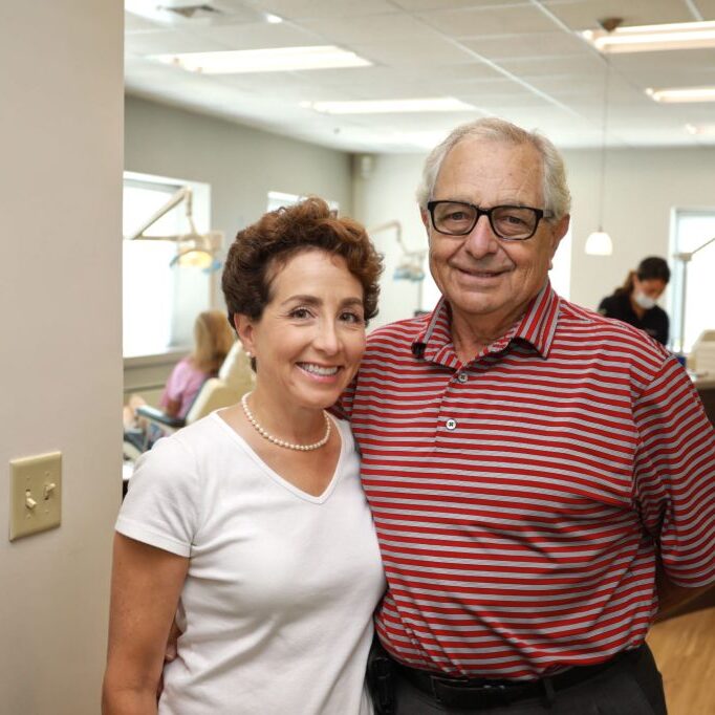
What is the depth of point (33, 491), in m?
1.440
